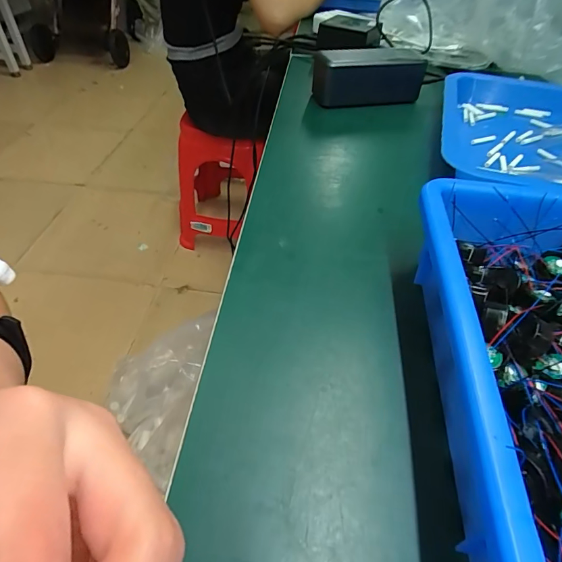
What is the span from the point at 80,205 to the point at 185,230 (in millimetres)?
474

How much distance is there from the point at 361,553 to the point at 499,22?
2.343 ft

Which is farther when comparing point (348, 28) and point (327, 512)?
point (348, 28)

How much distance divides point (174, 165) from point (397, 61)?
1.470m

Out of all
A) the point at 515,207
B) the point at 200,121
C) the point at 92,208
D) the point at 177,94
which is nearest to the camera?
the point at 515,207

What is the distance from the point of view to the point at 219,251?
1394mm

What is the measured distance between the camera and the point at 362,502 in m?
0.174

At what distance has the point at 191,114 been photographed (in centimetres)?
107.7

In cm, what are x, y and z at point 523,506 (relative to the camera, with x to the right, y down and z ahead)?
(7.4, 6.9, 11.8)

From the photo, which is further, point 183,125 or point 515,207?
point 183,125

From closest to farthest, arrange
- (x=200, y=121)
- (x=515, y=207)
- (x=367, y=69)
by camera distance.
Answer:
(x=515, y=207) < (x=367, y=69) < (x=200, y=121)

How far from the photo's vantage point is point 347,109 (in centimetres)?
48.8

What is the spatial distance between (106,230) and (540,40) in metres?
1.360

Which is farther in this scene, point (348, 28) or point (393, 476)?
point (348, 28)

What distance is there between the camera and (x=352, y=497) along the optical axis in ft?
0.574

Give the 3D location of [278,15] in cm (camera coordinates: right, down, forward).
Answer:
(-0.5, -55.5, 81.1)

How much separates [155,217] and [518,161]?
4.373 feet

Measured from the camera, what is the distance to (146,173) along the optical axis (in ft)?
6.030

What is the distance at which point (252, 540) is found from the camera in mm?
161

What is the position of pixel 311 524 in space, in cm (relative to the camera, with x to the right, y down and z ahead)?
(1.3, 10.4, 16.6)

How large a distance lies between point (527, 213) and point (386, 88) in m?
0.308

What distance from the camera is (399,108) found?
495 millimetres

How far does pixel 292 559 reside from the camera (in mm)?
157
